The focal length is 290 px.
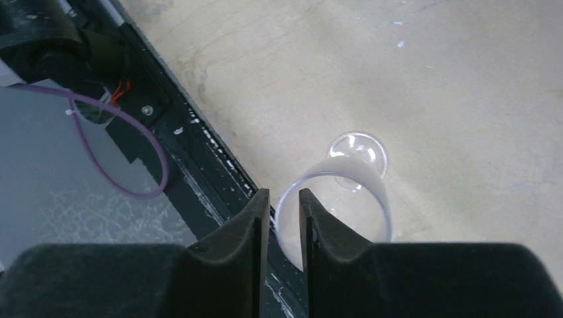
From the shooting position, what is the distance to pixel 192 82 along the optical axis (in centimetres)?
37.5

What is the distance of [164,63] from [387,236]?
14.36 inches

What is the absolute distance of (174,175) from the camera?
15.46 inches

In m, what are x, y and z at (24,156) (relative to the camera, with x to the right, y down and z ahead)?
(-0.436, -0.013, 0.473)

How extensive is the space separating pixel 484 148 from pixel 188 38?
0.367m

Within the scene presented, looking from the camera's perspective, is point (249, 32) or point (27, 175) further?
point (27, 175)

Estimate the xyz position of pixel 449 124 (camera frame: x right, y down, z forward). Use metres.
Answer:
(0.169, -0.041, 0.298)

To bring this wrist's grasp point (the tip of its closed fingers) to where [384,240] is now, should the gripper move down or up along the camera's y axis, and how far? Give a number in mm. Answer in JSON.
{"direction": "down", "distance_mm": 73}

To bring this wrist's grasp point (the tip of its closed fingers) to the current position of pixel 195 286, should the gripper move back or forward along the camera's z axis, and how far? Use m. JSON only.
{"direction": "back", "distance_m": 0.113}

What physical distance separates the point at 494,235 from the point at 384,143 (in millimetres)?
150

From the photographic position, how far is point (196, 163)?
15.20 inches

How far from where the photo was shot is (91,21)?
392mm

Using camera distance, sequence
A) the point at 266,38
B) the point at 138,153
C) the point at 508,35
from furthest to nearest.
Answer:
the point at 138,153 → the point at 266,38 → the point at 508,35

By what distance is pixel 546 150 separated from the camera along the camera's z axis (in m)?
0.277

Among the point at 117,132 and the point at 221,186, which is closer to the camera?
the point at 221,186

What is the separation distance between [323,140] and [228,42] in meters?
0.169

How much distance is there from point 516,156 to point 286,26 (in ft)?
0.915

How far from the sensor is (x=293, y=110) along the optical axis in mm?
343

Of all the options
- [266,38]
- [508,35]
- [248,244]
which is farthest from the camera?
[266,38]

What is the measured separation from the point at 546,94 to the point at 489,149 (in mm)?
68

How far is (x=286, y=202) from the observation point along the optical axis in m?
0.358

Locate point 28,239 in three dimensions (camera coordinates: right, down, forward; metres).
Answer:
(-0.457, 0.134, 0.503)

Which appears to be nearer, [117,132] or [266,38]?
[266,38]

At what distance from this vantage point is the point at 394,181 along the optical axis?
0.322 meters

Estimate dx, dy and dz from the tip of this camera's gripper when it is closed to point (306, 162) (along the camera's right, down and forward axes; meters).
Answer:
(0.025, -0.017, 0.198)

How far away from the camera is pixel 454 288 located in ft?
0.101

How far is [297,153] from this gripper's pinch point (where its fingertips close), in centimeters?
20.2
